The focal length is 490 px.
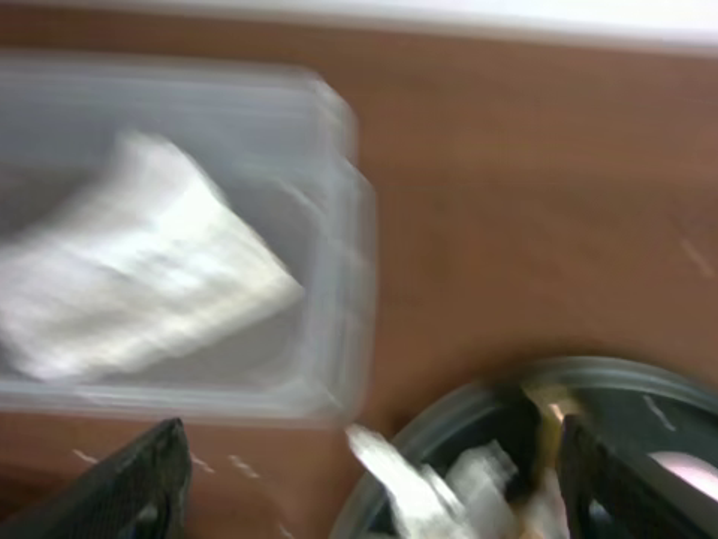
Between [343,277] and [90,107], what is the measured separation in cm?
20.5

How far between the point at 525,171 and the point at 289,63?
0.732 feet

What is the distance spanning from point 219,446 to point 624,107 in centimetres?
41.7

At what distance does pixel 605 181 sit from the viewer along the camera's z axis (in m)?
0.381

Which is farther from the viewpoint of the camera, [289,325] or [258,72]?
[258,72]

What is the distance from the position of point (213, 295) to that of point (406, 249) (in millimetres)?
141

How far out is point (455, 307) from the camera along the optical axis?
0.348m

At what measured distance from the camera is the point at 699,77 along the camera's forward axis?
414 mm

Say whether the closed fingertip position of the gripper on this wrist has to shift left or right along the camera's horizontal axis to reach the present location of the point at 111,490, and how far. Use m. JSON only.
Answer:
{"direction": "left", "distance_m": 0.038}

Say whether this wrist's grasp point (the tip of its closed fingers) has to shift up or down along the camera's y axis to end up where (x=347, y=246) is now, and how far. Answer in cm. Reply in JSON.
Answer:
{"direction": "up", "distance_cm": 5.1}

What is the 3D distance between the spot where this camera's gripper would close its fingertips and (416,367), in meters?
0.244

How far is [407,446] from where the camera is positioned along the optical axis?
309mm

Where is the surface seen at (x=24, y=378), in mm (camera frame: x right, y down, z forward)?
(-226, 73, 333)

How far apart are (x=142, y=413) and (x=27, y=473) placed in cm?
7.8

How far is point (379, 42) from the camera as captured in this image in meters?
0.432

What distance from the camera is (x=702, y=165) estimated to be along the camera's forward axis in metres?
0.384

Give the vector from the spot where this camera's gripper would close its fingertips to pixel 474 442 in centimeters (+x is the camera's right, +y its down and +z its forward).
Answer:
(7.3, 7.8, 21.7)

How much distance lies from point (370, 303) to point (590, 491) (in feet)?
0.894

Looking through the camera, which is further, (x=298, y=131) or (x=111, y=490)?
(x=298, y=131)

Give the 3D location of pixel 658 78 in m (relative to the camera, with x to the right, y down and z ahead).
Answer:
(0.264, -0.168, 0.414)

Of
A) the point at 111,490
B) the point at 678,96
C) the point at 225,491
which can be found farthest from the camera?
the point at 678,96

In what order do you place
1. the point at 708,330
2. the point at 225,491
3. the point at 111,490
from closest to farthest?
1. the point at 111,490
2. the point at 225,491
3. the point at 708,330

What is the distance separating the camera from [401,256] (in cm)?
36.3

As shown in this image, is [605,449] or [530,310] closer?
[605,449]

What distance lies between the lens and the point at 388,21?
1.442 feet

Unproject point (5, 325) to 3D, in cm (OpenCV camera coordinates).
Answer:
(-24.2, 3.9, 33.9)

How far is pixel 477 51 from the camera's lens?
0.427 metres
